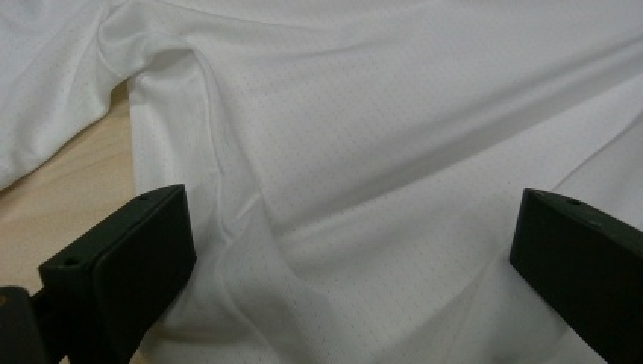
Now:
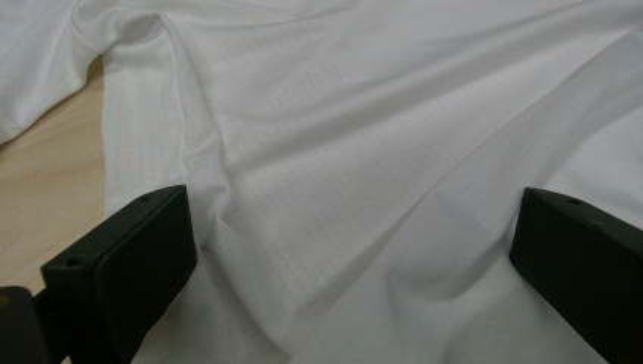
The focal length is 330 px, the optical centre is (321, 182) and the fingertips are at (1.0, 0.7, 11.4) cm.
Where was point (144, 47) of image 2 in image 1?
[174, 79]
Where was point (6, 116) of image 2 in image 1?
[24, 146]
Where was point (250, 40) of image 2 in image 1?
[295, 72]
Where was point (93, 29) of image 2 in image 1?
[119, 54]
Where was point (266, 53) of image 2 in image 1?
[312, 88]
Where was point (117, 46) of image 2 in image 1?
[144, 73]
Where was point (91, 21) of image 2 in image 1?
[117, 43]
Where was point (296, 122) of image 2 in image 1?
[354, 171]
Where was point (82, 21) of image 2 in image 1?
[107, 41]
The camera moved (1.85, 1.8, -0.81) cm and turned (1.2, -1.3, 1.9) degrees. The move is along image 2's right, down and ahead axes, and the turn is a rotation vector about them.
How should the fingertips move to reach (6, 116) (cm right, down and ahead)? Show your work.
Match in image 1: (24, 146)
Lens distortion: small
Corrected for the turn = (24, 146) rotated by (-1.2, 1.3, -1.9) degrees = (37, 163)
Shift in y = 163 - 116 = 47 px
Pixels from centre = 163 - 182 = -19 px
Depth = (focal length * move down - pixels from centre * move ahead) / shift = (330 * 1.8 - (-19) * (-0.81)) / 47 = (594 - 15.39) / 47 = 578.61 / 47 = 12.3 cm
Right of the camera = (x - centre x) * depth / focal length = (6 - 321) * 12.3 / 330 = -11.7 cm
Down from the camera = (y - centre y) * depth / focal length = (116 - 182) * 12.3 / 330 = -2.5 cm
From the fingertips = (right, down, depth) - fingertips = (-11.7, -2.5, 12.3) - (1.0, 0.7, 11.4) = (-12.7, -3.2, 0.9) cm
Between the fingers? no
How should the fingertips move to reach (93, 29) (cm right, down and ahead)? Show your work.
Match in image 1: (119, 54)
Lens distortion: small
Corrected for the turn = (119, 54) rotated by (-1.2, 1.3, -1.9) degrees = (127, 70)
Shift in y = 70 - 29 = 41 px
Pixels from centre = 70 - 182 = -112 px
Depth = (focal length * move down - pixels from centre * move ahead) / shift = (330 * 1.8 - (-112) * (-0.81)) / 41 = (594 - 90.72) / 41 = 503.28 / 41 = 12.3 cm
Right of the camera = (x - centre x) * depth / focal length = (93 - 321) * 12.3 / 330 = -8.5 cm
Down from the camera = (y - centre y) * depth / focal length = (29 - 182) * 12.3 / 330 = -5.7 cm
From the fingertips = (right, down, depth) - fingertips = (-8.5, -5.7, 12.3) - (1.0, 0.7, 11.4) = (-9.5, -6.4, 0.9) cm
Between the fingers? no
